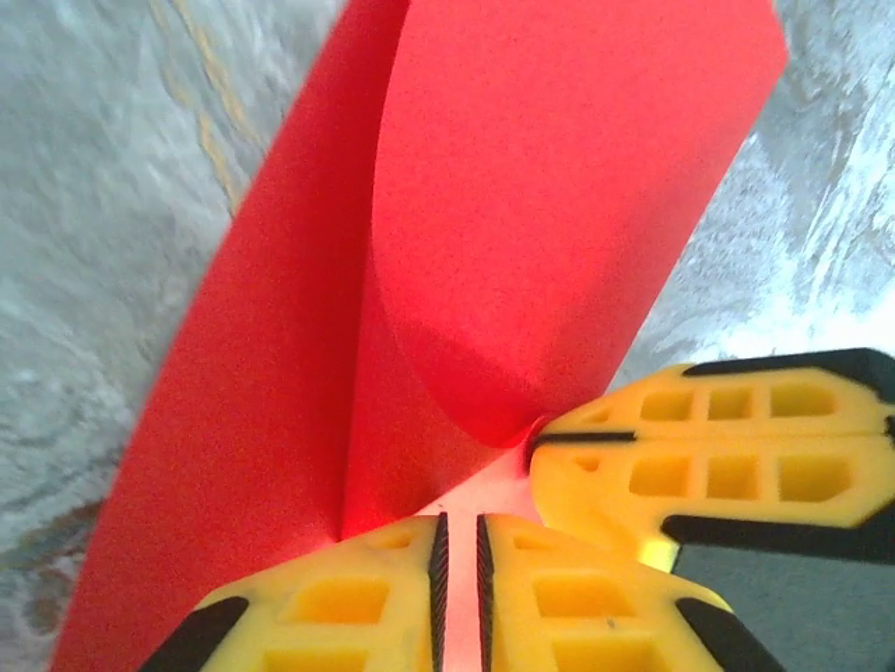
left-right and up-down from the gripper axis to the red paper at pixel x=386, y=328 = Left: 0.01 m and up: 0.04 m.
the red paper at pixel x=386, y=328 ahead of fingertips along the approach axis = 0.01 m.
